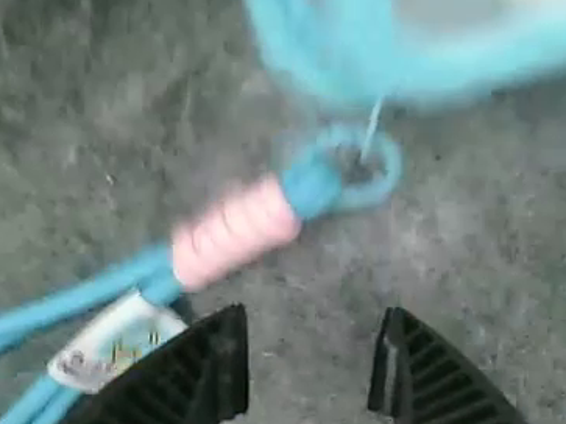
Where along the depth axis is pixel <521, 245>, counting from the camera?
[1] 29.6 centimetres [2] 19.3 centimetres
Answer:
[2] 19.3 centimetres
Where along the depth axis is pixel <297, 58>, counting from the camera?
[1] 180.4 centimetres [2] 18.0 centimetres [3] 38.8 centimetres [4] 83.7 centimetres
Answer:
[2] 18.0 centimetres
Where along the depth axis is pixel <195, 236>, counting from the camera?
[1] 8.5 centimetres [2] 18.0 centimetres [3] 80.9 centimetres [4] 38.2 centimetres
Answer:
[2] 18.0 centimetres
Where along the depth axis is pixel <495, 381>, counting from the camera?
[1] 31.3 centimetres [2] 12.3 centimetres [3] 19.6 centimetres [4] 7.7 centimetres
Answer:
[3] 19.6 centimetres
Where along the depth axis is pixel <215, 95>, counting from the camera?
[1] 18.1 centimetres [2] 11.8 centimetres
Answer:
[1] 18.1 centimetres
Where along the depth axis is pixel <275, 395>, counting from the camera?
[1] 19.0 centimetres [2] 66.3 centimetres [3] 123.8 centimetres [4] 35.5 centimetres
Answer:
[1] 19.0 centimetres
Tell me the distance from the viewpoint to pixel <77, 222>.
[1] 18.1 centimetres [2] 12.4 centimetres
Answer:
[1] 18.1 centimetres
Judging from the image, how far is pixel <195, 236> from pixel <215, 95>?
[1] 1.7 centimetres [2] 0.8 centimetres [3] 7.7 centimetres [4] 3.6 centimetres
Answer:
[4] 3.6 centimetres
